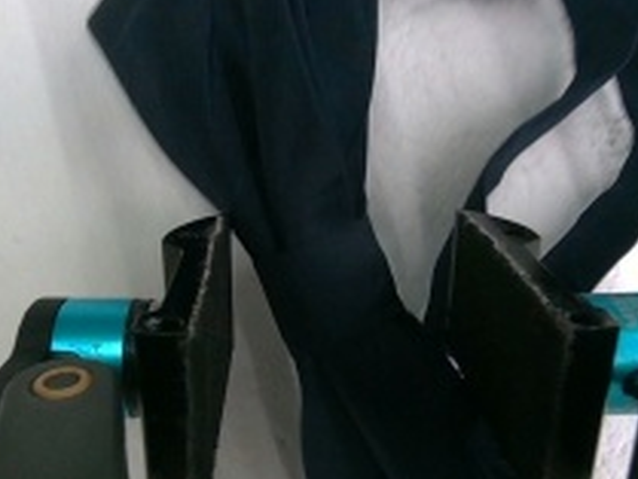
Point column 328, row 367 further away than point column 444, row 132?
No.
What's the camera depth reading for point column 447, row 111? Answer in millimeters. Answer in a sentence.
The camera sees point column 447, row 111 at a depth of 130 millimeters.
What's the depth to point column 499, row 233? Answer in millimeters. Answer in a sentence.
The range from the camera to point column 499, row 233 is 93 millimeters.
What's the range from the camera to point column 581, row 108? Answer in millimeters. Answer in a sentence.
Point column 581, row 108 appears at a camera distance of 136 millimeters.
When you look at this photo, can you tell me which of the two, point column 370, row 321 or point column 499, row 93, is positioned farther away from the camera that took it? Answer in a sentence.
Measured from the camera, the farther of point column 370, row 321 and point column 499, row 93 is point column 499, row 93.
